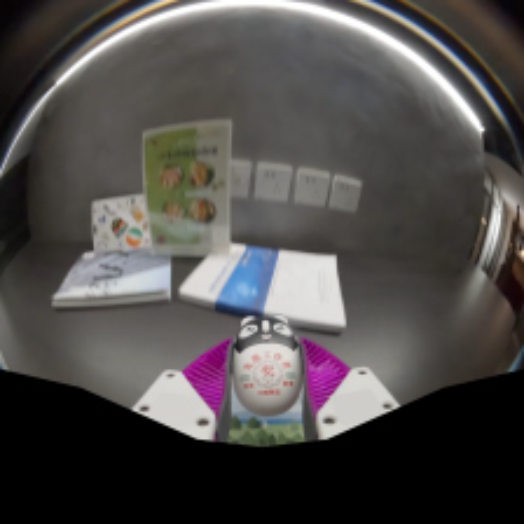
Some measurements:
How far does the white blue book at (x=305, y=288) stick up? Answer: 32 mm.
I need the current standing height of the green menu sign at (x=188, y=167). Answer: 315 mm.
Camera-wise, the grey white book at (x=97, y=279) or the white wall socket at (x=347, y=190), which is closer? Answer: The grey white book.
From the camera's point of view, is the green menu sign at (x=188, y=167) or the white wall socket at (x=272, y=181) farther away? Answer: The white wall socket.
